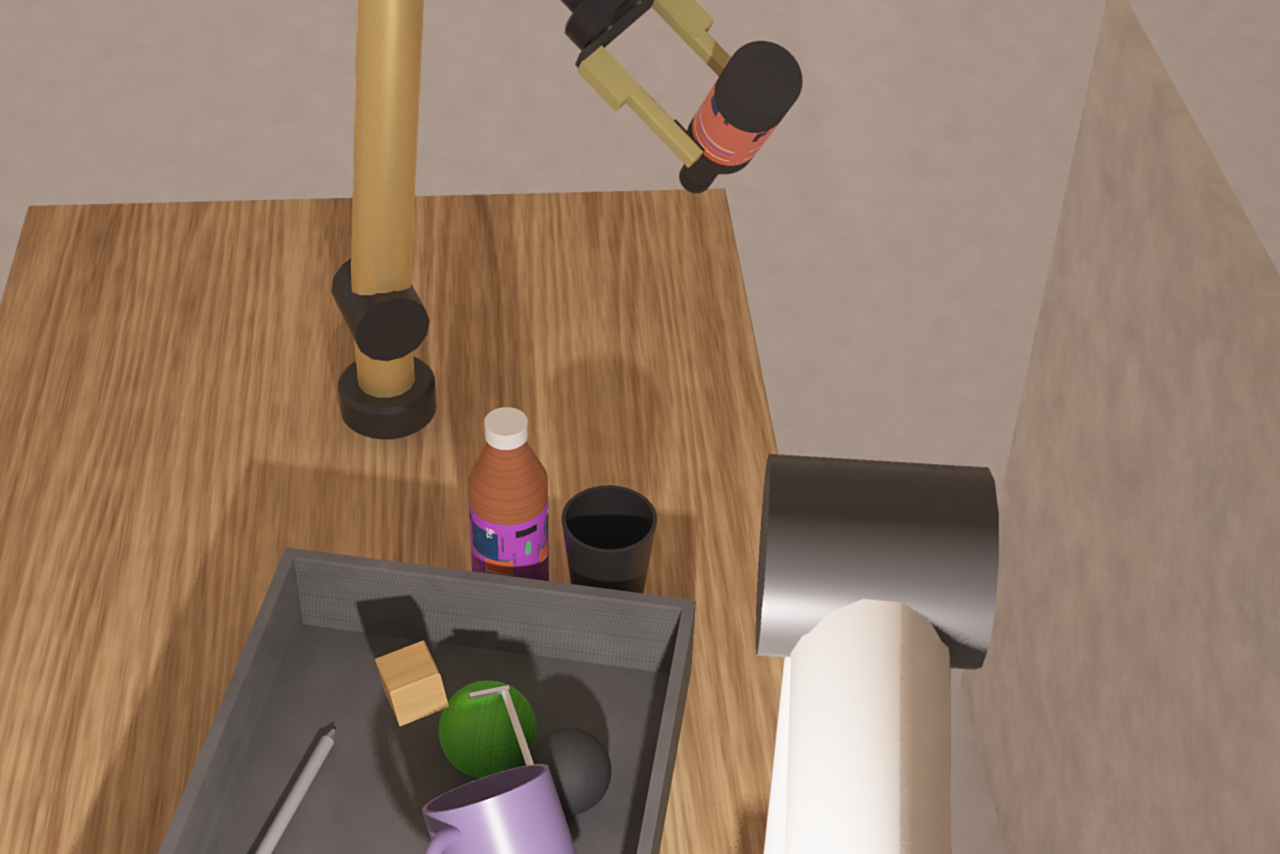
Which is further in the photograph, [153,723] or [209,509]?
[209,509]

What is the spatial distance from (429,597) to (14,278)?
604 mm

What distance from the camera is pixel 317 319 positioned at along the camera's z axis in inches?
65.52

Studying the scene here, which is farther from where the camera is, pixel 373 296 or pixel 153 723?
pixel 373 296

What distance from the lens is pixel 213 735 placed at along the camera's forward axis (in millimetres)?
1218

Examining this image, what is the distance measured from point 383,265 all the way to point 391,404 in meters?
0.13

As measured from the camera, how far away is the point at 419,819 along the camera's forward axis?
125.9 cm

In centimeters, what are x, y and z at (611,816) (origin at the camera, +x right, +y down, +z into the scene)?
(-1.9, 26.5, 126.5)

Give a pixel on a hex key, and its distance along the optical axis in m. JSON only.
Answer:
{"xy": [512, 714], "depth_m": 1.247}

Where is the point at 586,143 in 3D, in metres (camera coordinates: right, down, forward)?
(-0.095, -0.503, 3.302)

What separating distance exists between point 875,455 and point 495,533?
1450 mm

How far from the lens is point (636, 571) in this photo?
134.3 cm

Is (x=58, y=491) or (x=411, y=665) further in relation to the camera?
(x=58, y=491)

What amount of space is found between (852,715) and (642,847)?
1.483 ft

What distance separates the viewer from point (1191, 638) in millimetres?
1581

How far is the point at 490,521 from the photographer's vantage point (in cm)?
132.3

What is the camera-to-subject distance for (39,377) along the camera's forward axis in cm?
159.5

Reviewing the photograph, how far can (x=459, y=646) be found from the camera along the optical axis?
1.38 m
